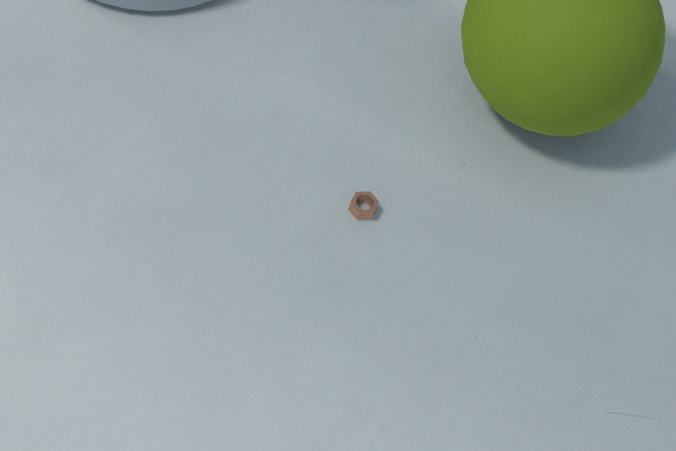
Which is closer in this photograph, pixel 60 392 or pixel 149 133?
pixel 60 392

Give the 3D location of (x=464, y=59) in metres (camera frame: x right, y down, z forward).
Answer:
(0.048, -0.063, 0.996)

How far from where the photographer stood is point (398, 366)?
37.13 inches

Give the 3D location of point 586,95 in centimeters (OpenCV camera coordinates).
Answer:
(9.2, -4.8, 96.7)

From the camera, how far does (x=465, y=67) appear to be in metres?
1.025

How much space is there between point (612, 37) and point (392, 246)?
0.368ft

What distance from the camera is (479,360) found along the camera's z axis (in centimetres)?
95.0

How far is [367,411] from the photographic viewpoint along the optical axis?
0.931 metres

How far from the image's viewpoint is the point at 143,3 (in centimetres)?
100.5

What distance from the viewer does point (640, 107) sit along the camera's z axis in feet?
3.374

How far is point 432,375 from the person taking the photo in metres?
0.943

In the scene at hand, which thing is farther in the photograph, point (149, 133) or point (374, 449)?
point (149, 133)

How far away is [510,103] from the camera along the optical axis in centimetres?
97.7

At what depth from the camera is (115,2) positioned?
100.6 centimetres

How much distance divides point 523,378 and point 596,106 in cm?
10.6

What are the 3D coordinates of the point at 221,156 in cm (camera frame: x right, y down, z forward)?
(-4.4, -2.6, 98.2)

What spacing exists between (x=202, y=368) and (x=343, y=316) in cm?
5.8

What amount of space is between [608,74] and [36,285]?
8.81 inches

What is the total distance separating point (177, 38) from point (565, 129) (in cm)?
15.4

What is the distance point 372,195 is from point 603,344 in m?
0.102
